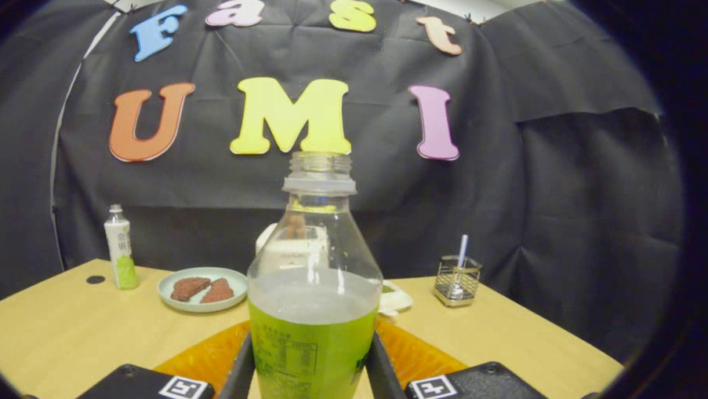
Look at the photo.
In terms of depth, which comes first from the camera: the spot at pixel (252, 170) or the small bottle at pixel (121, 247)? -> the small bottle at pixel (121, 247)
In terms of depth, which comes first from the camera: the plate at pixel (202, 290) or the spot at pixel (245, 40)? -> the plate at pixel (202, 290)
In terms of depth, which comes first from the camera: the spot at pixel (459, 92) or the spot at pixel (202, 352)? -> the spot at pixel (202, 352)
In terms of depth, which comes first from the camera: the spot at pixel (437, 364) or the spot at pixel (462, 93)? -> the spot at pixel (437, 364)
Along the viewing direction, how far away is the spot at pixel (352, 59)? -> 74.2 centimeters
